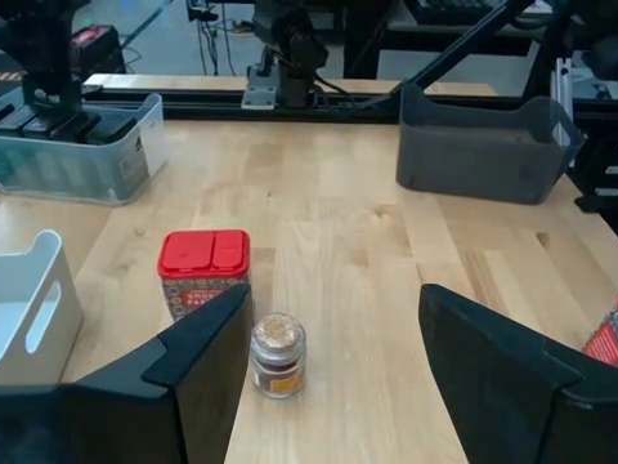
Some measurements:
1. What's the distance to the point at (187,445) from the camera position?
0.061 metres.
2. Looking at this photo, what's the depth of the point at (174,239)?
0.313 metres.
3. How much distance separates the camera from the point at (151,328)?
0.347 metres.
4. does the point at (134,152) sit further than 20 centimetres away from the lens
Yes.
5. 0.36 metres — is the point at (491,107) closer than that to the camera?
No.
